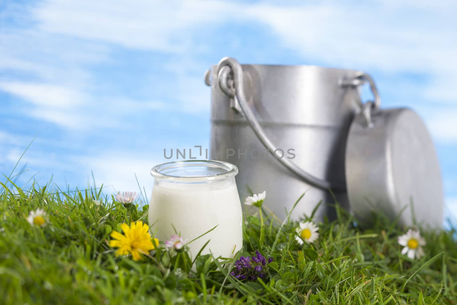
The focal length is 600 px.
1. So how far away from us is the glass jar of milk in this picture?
Around 412 mm.
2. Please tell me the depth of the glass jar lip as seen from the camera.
Around 451 mm.
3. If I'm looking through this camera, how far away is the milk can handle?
Around 574 mm.
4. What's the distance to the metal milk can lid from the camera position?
Around 624 mm.
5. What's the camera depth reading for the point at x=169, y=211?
Around 414 mm.
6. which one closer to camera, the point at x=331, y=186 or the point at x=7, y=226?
The point at x=7, y=226.
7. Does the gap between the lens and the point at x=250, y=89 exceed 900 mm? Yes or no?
No.
